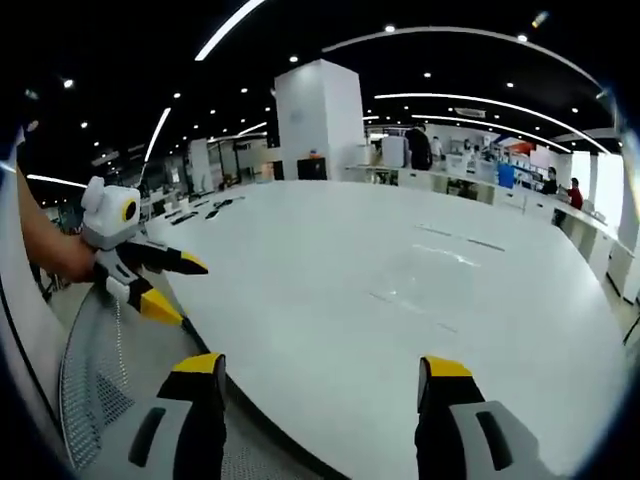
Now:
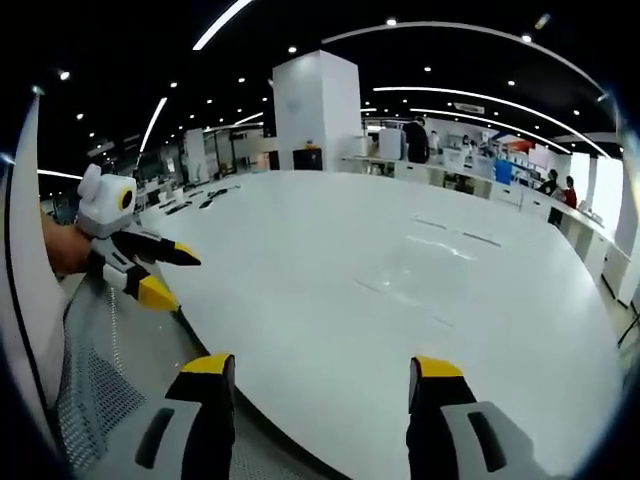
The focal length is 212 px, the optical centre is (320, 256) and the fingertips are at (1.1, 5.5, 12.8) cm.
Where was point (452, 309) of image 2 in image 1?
[458, 314]
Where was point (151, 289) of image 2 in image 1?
[153, 303]
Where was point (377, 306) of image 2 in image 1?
[383, 314]
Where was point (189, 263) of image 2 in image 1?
[196, 272]
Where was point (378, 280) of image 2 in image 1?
[384, 288]
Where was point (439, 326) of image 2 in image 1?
[445, 331]
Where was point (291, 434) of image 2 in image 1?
[297, 438]
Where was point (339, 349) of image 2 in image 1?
[345, 356]
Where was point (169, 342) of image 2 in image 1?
[177, 353]
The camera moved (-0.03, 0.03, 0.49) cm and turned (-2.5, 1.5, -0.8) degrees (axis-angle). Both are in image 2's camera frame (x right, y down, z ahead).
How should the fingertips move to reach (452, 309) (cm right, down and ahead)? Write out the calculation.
Same point in image 1: (458, 314)
Lens distortion: too large to triangulate
Depth ~ 25.9 cm
Right of the camera ~ 19.3 cm
Down from the camera ~ 7.8 cm
From the fingertips = (right, down, depth) - fingertips = (19.3, 7.8, 25.9) - (1.1, 5.5, 12.8) = (18.2, 2.3, 13.1) cm
Between the fingers? no
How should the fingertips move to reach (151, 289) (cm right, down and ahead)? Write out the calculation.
Same point in image 1: (153, 303)
Lens distortion: too large to triangulate
Depth ~ 15.3 cm
Right of the camera ~ -16.2 cm
Down from the camera ~ 3.2 cm
From the fingertips = (right, down, depth) - fingertips = (-16.2, 3.2, 15.3) - (1.1, 5.5, 12.8) = (-17.3, -2.3, 2.5) cm
Between the fingers? no
